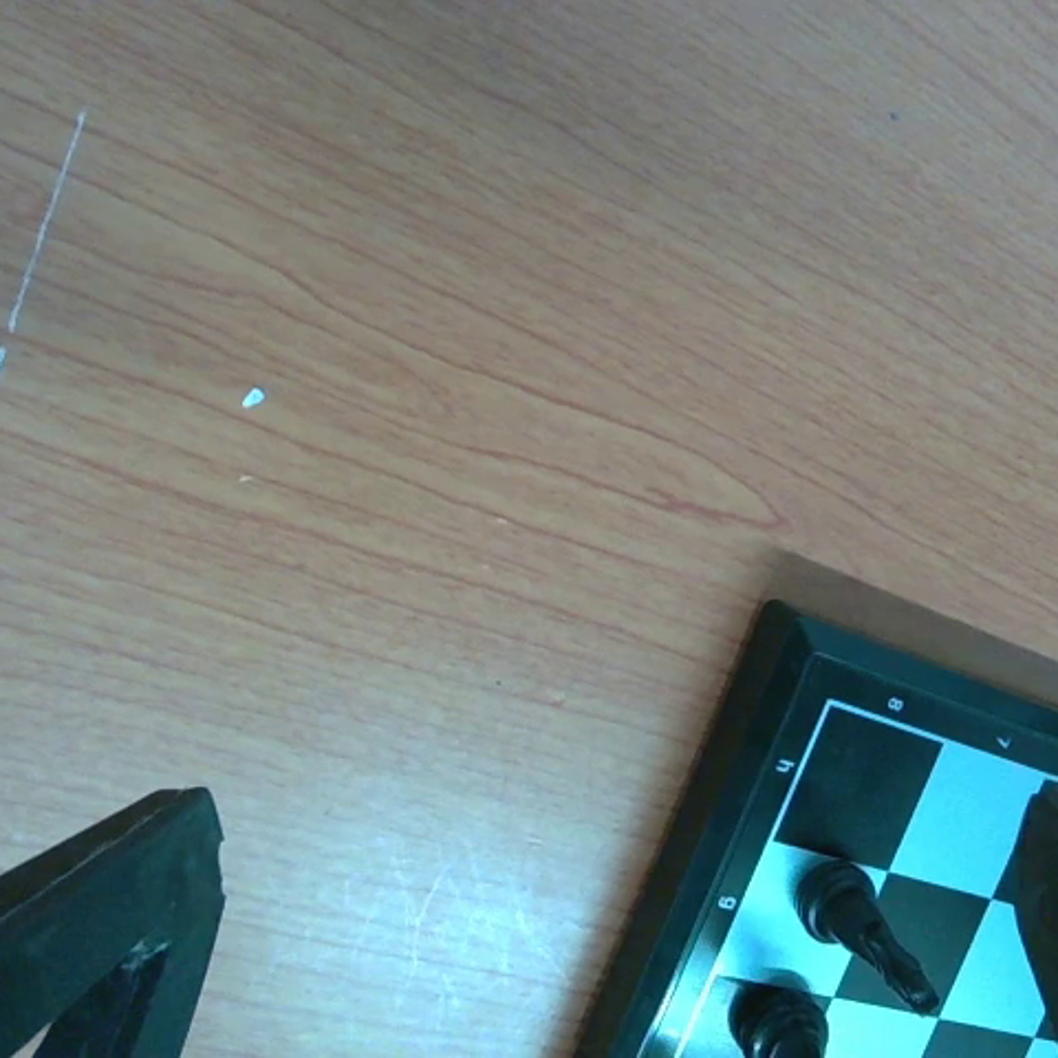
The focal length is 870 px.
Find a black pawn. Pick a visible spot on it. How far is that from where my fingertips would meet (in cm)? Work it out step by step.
Where the fingertips would meet: pixel (619, 844), depth ≈ 9.5 cm
Black pawn: pixel (776, 1023), depth ≈ 18.3 cm
Forward = object depth − fingertip depth = 18.3 − 9.5 = 8.8 cm
Right of the fingertips ≈ 3.4 cm
Down from the fingertips ≈ 7.1 cm
Straight-line distance = √(forward² + right² + down²) = √(8.8² + 3.4² + 7.1²) = 11.8 cm
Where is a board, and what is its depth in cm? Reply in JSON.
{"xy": [854, 750], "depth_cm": 18.4}
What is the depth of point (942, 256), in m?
0.188
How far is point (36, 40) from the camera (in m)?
0.136
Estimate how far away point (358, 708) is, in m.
0.169
